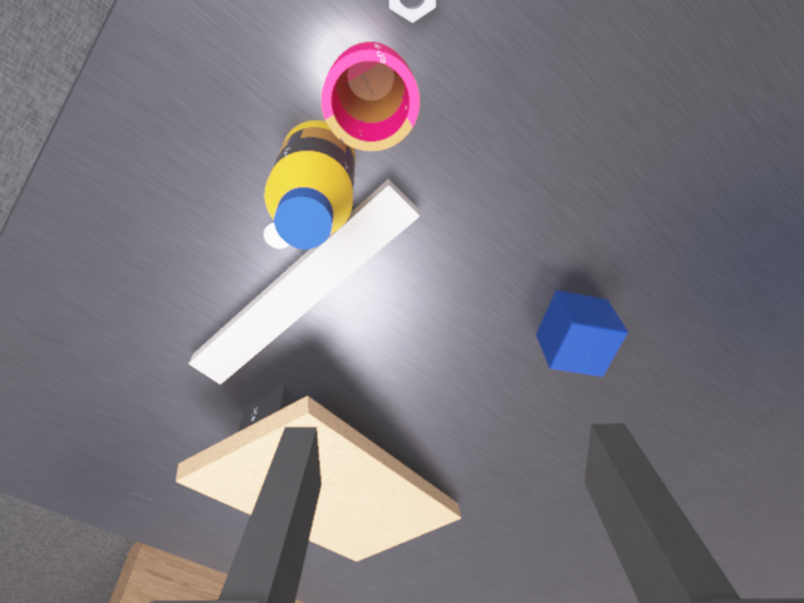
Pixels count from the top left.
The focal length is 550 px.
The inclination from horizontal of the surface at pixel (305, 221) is 0°.
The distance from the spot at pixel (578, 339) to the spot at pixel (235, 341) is 27 cm.
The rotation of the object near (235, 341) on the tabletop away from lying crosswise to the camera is 42°.
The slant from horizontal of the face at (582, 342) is 0°.
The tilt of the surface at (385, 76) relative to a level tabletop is 0°.
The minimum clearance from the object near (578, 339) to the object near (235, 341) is 13 cm.
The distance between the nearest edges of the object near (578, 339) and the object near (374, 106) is 19 cm.
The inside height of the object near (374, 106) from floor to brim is 6 cm.
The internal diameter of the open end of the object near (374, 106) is 4 cm.
